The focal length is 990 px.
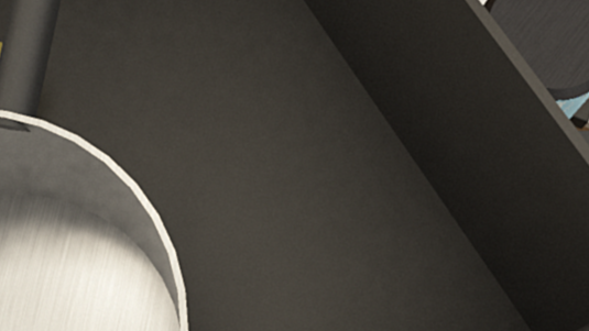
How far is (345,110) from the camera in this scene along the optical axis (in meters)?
0.57

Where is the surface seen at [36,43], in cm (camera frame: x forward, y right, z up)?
(44.4, -11.7, 5.5)

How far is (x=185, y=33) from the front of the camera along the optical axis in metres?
0.58

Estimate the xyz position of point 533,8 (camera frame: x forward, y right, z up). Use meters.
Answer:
(0.467, 0.113, 0.074)

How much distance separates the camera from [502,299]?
542mm

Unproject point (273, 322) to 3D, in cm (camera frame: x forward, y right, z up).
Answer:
(53.0, -1.1, -8.4)

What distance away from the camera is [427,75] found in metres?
0.49

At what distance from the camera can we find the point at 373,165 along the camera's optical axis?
22.15 inches

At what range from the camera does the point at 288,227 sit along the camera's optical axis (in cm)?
54.8

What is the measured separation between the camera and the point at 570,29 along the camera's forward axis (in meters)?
0.46

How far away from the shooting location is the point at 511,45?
405mm

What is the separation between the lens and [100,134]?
21.96 inches
